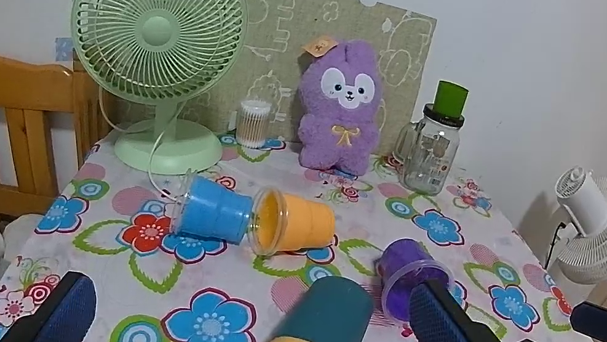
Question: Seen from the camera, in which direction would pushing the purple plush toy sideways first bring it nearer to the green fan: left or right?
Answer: left

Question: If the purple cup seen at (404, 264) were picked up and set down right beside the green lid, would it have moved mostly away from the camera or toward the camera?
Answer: away from the camera

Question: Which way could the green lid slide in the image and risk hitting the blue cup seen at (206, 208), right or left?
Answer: left

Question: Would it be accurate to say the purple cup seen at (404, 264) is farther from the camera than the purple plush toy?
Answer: no

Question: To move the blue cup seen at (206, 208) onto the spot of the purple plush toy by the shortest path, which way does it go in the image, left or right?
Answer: right

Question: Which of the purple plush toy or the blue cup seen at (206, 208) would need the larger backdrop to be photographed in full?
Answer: the purple plush toy

